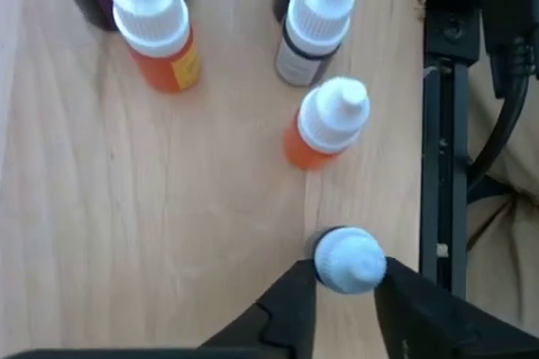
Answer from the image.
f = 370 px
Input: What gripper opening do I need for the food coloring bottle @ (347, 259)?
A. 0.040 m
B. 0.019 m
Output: B
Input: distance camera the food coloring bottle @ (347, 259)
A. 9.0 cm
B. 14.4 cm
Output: A
